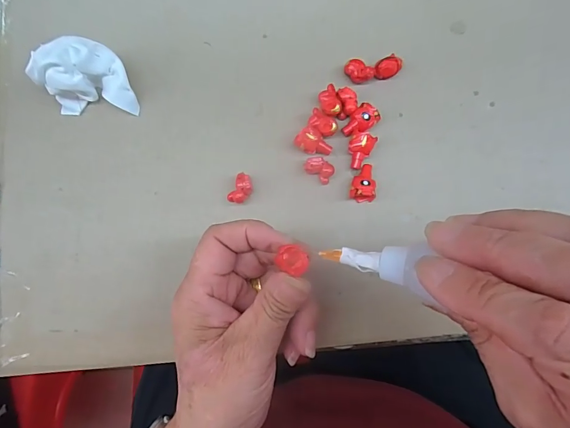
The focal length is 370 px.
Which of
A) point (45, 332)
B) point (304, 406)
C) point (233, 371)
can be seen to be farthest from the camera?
point (304, 406)

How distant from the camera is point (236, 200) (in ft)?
0.83

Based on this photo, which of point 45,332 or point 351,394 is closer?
point 45,332

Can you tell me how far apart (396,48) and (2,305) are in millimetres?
337

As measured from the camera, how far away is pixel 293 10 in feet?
0.95

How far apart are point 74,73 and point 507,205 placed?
0.30m

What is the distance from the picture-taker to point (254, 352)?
0.19 metres

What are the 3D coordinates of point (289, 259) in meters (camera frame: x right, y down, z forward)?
(0.002, 0.024, 0.201)

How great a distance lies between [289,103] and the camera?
0.27m

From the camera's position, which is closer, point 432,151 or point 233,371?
point 233,371

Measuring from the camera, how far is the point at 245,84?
275 millimetres

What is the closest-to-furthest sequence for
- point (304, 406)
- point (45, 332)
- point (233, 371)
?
1. point (233, 371)
2. point (45, 332)
3. point (304, 406)

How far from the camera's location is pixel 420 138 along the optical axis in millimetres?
275

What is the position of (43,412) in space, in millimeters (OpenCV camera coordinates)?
(-332, 272, 485)

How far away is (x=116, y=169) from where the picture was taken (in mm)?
258

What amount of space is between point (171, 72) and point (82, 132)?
0.259 ft

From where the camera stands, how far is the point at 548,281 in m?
0.12

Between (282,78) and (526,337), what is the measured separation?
0.22 meters

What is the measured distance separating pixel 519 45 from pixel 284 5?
0.569ft

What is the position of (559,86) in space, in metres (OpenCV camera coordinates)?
(0.192, -0.090, 0.285)

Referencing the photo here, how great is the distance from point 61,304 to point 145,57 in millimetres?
187

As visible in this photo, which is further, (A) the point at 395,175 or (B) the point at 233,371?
(A) the point at 395,175

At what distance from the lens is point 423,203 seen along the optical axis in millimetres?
264
